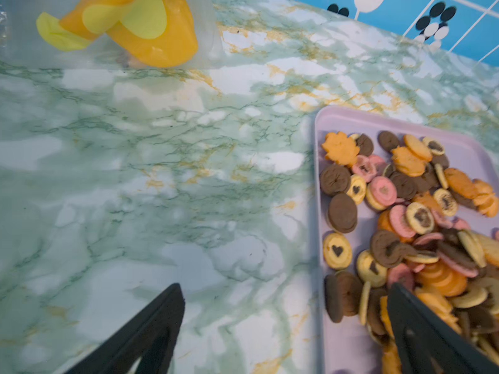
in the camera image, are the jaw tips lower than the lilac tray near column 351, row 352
No

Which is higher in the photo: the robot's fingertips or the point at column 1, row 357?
The robot's fingertips

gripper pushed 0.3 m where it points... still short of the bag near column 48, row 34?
No

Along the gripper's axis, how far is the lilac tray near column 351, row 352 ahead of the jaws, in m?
~0.029 m

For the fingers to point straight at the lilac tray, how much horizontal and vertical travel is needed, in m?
Right: 0.057 m, down: 0.109 m

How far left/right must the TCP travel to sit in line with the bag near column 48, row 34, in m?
Left: 0.173 m

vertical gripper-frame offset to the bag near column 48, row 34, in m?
Up: 0.105 m

